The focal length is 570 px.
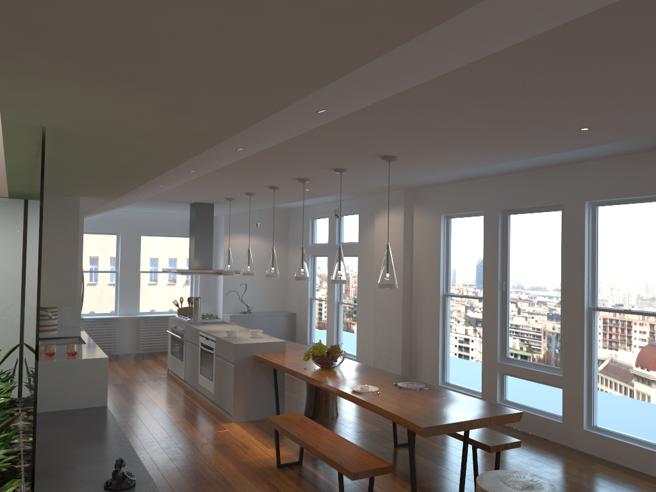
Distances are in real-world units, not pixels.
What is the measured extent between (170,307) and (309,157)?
709 centimetres

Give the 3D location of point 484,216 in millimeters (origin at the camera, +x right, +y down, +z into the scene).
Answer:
(1786, -340, 6480)

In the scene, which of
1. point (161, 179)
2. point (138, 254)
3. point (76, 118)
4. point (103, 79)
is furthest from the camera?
point (138, 254)

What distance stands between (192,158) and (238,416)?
12.3 feet

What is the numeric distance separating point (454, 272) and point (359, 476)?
3869 mm

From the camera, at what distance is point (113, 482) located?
334cm

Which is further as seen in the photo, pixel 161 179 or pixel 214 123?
pixel 161 179

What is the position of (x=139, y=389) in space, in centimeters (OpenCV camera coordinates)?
(-247, 188, 745)

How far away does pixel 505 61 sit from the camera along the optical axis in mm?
2214

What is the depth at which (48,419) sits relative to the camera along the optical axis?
185 inches

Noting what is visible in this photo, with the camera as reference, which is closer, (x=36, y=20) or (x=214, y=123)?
(x=36, y=20)

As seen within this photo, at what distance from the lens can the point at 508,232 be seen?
6.25 meters

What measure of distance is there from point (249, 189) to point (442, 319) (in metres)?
2.89

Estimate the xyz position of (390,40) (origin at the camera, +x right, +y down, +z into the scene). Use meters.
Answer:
(0.15, -0.49, 1.36)

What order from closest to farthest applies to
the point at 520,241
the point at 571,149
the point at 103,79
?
the point at 103,79
the point at 571,149
the point at 520,241

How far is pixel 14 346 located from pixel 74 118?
4065 millimetres

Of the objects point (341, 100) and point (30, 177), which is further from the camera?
point (30, 177)

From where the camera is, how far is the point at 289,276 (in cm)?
1103

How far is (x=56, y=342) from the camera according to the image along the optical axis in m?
6.40

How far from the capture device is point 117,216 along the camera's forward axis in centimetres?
1009

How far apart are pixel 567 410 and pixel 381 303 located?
3099 mm

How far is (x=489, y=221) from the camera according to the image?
21.0 ft

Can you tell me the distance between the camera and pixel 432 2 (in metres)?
1.16
